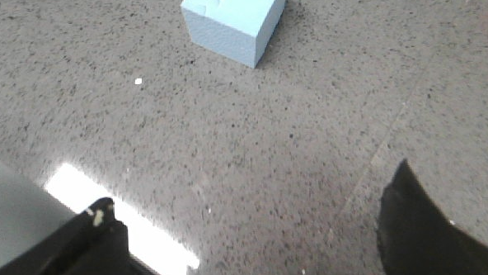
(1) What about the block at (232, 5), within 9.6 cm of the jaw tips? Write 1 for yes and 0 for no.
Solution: 0
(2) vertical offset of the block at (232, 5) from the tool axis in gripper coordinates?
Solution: 4.1 cm up
